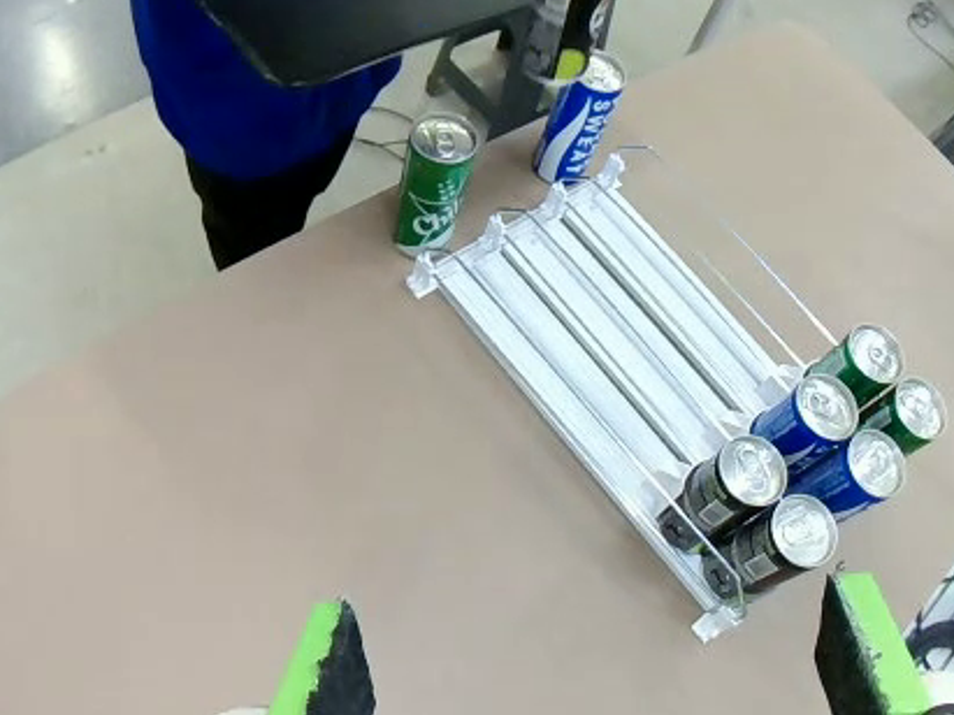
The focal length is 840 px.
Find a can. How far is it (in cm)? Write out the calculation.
Location: (444, 140)
Edge pixels: (403, 179), (464, 190)
Size in the image = √((464 - 403)² + (190 - 179)²) = 62 px
Real size ≈ 4.9 cm
Distance = focal length × real size / size in the image = 840 × 4.9 / 62 = 66.4 cm
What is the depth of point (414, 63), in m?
2.041
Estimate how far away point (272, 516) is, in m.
0.585
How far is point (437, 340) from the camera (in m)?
0.681
